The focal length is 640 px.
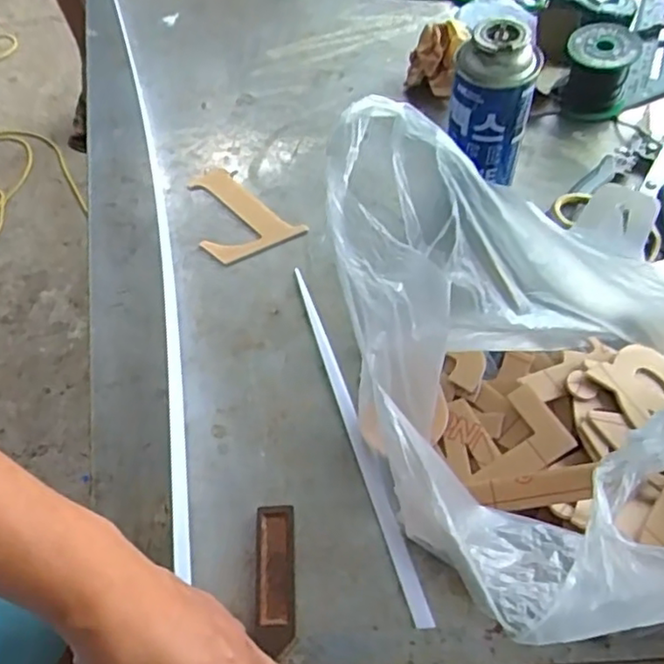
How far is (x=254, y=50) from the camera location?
792mm

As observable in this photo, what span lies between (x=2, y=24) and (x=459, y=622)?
92.64 inches

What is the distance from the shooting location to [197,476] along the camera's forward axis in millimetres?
496

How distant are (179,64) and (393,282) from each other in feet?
2.024

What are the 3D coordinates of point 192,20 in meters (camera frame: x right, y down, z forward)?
(-0.182, -0.406, 0.836)

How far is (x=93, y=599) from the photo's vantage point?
1.011ft

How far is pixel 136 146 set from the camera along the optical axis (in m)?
0.693

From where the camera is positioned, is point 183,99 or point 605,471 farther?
point 183,99

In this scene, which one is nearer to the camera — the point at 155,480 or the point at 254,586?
the point at 254,586

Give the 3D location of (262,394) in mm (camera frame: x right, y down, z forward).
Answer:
(-58, 52, 532)

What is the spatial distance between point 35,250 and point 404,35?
1182 mm

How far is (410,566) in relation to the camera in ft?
1.471

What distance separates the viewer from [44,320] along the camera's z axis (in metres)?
1.496

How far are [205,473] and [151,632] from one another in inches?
7.09

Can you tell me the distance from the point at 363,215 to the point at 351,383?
0.916ft

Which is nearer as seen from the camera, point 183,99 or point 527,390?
point 527,390

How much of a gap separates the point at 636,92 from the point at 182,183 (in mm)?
511

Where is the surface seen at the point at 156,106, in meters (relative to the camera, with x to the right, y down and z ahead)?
(-0.204, -0.264, 0.749)

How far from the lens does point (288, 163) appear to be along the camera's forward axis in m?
0.681

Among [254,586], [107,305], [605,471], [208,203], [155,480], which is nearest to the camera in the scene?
[605,471]

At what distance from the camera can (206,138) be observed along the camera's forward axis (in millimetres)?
710

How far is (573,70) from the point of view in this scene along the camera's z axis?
686 mm

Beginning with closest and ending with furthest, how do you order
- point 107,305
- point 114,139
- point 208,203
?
point 107,305
point 208,203
point 114,139
